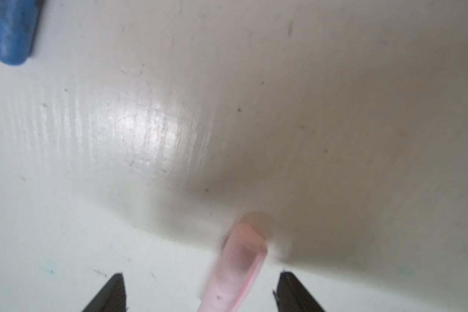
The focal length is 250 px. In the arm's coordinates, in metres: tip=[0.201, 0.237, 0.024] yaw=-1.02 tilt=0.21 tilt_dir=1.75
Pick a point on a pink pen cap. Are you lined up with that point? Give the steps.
Pink pen cap: at (230, 276)
Going straight down, the gripper lands at: (207, 250)
Offset right in the picture ≈ 0.011 m
Offset up in the picture ≈ -0.005 m
Picture right, in the arm's axes = (cos(yaw), sin(yaw)) = (cos(-1.02), sin(-1.02)) = (0.523, -0.852)
Picture up, in the arm's axes = (-sin(yaw), cos(yaw)) = (0.852, 0.523)
Move = offset right * picture right + offset up * picture up = 0.011 * (0.523, -0.852) + (-0.005) * (0.852, 0.523) = (0.001, -0.012) m
New position = tip + move = (0.201, 0.237) + (0.001, -0.012) = (0.202, 0.225) m
Length of the move = sqrt(0.001^2 + (-0.012)^2) = 0.012 m
Lined up (within 0.02 m)? 0.012 < 0.02, so yes
